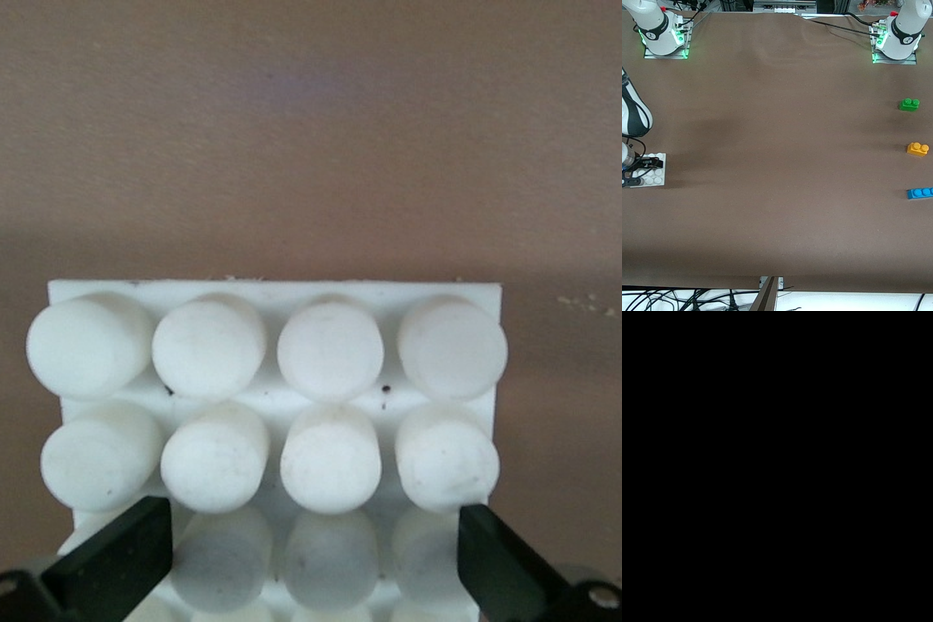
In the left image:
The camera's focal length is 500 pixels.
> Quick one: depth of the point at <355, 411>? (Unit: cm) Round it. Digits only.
14
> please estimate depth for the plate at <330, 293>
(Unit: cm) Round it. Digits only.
14
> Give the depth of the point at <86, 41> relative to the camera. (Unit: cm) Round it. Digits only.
14
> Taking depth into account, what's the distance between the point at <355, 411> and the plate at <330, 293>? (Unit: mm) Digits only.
33
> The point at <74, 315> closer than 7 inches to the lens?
Yes
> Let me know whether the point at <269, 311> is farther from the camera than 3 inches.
Yes
